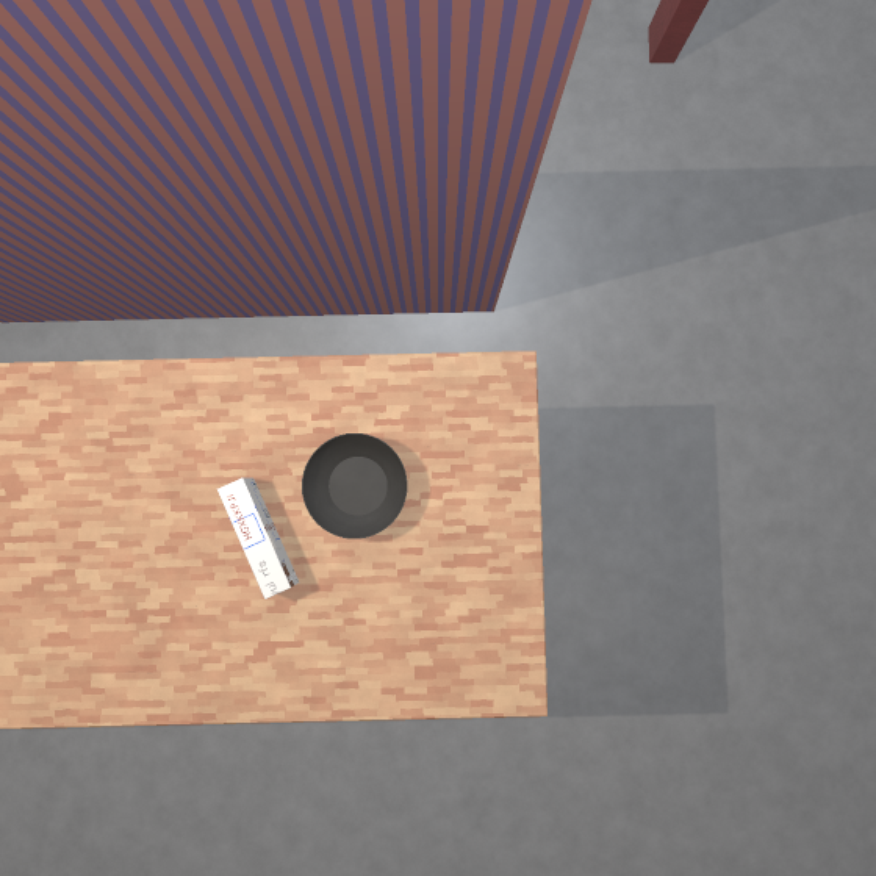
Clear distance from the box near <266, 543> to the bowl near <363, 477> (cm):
5.9
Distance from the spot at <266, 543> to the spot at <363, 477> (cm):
16.0
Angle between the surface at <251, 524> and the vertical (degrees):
89
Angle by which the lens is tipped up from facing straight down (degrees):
4
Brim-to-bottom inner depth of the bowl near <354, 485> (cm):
4.8
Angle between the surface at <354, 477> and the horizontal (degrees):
0
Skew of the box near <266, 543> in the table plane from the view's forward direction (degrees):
24
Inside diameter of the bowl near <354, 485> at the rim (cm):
13.9
